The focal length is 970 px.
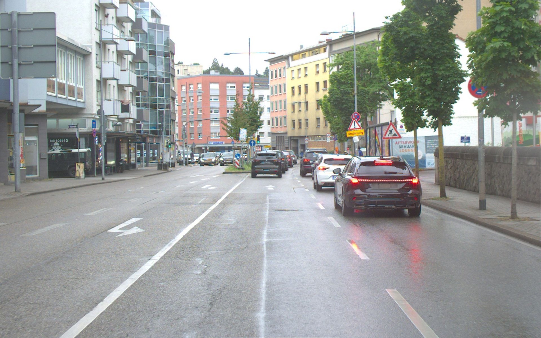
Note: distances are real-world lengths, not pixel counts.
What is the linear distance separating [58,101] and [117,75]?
1387cm

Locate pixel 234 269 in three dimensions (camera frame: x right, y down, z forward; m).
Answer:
(-0.47, 1.39, 12.97)

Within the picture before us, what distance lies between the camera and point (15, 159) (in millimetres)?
47906

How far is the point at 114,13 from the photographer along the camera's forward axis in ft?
247

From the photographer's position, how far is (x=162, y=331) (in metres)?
8.51

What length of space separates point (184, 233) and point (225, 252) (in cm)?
336

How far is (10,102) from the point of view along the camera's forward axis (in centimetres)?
4351

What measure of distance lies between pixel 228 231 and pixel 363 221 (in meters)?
4.04

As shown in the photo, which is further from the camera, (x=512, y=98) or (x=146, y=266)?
(x=512, y=98)

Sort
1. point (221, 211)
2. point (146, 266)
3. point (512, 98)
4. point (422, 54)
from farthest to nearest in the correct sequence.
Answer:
point (422, 54) > point (221, 211) > point (512, 98) > point (146, 266)

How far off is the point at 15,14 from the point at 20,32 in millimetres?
5432

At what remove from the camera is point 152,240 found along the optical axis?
17.0m

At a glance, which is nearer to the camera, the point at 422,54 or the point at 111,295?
the point at 111,295

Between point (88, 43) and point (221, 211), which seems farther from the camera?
point (88, 43)

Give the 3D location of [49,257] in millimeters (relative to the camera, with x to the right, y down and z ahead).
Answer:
(-3188, 1323, 14049)

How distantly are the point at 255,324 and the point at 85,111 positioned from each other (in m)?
63.2

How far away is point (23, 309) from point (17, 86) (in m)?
36.8

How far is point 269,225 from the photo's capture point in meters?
20.7

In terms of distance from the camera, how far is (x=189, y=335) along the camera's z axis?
327 inches

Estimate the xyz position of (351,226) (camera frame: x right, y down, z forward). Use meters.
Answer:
(1.74, 1.28, 20.30)

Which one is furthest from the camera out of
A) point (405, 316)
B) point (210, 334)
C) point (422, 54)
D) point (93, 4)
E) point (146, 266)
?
point (93, 4)

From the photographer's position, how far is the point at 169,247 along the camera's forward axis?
15604 millimetres

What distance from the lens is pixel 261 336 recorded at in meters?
8.35
